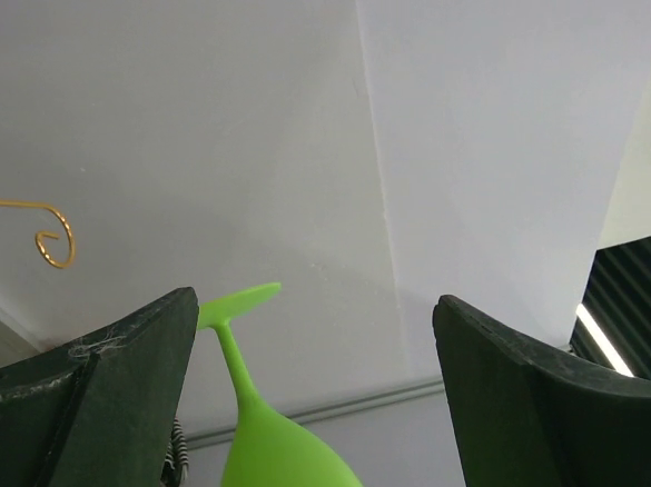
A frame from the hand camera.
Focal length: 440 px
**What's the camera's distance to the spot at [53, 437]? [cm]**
7

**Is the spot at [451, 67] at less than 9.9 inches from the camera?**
No

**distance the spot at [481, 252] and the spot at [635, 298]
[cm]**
234

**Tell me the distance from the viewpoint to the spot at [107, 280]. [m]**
0.63

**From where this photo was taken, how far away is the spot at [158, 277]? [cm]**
64

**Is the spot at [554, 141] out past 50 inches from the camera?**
No

